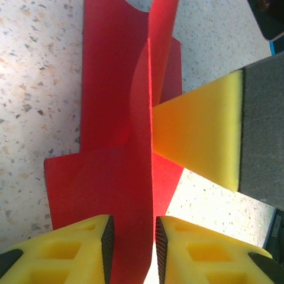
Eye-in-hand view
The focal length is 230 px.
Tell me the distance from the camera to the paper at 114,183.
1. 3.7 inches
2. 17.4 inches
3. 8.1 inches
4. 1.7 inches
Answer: 1. 3.7 inches
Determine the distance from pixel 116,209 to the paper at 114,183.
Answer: 0.4 inches
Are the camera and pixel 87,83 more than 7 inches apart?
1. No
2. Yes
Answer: 1. No
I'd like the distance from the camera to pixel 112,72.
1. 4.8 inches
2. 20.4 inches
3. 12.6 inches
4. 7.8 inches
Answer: 1. 4.8 inches
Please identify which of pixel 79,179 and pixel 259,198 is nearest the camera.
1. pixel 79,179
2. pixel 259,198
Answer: 2. pixel 259,198
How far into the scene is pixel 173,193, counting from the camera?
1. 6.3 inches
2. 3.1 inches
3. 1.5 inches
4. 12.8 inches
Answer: 1. 6.3 inches
